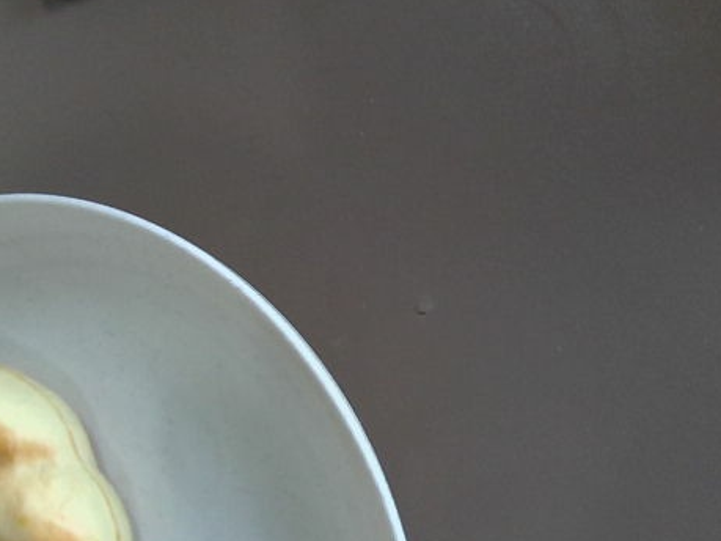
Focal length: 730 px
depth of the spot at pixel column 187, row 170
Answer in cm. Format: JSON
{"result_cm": 27.0}
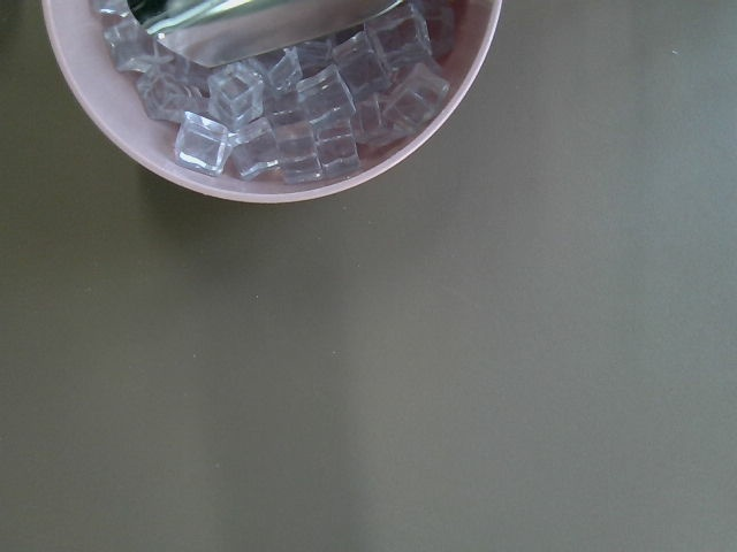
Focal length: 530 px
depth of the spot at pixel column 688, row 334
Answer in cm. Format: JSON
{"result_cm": 31.5}
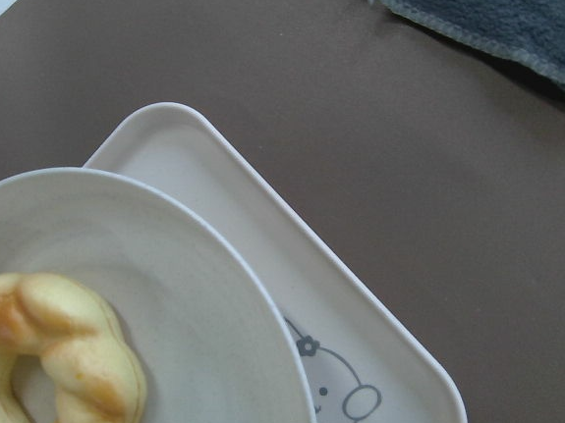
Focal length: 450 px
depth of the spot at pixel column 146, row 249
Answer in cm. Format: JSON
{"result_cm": 19.4}
